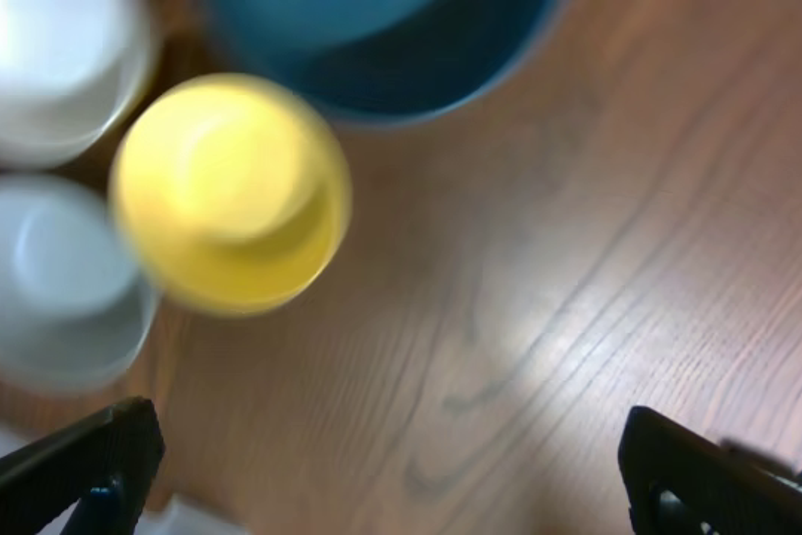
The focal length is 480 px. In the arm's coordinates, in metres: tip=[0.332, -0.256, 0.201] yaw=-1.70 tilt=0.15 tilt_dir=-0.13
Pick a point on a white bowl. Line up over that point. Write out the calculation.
White bowl: at (46, 297)
Where the gripper would land: (385, 228)
Gap right in the picture ≈ -0.223 m
Gap up in the picture ≈ -0.048 m
Picture right, in the arm's axes = (cos(yaw), sin(yaw)) = (cos(-1.70), sin(-1.70)) = (-0.129, -0.992)
Picture up, in the arm's axes = (-sin(yaw), cos(yaw)) = (0.992, -0.129)
Move = gap right × picture right + gap up × picture up = -0.223 × (-0.129, -0.992) + (-0.048) × (0.992, -0.129) = (-0.019, 0.227) m
Target = tip + move = (0.332, -0.256) + (-0.019, 0.227) = (0.313, -0.029) m
Distance to move = √((-0.019)² + 0.227²) = 0.228 m
Lined up before the move (within 0.02 m)? 0.228 ≥ 0.02, so no
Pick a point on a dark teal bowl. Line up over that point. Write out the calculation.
Dark teal bowl: at (385, 60)
Where the gripper would land: (385, 228)
Gap right in the picture ≈ 0.000 m
Gap up in the picture ≈ 0.097 m
Picture right, in the arm's axes = (cos(yaw), sin(yaw)) = (cos(-1.70), sin(-1.70)) = (-0.129, -0.992)
Picture up, in the arm's axes = (-sin(yaw), cos(yaw)) = (0.992, -0.129)
Move = gap right × picture right + gap up × picture up = 0.000 × (-0.129, -0.992) + 0.097 × (0.992, -0.129) = (0.096, -0.013) m
Target = tip + move = (0.332, -0.256) + (0.096, -0.013) = (0.428, -0.269) m
Distance to move = √(0.096² + (-0.013)²) = 0.097 m
Lined up before the move (within 0.02 m)? 0.097 ≥ 0.02, so no
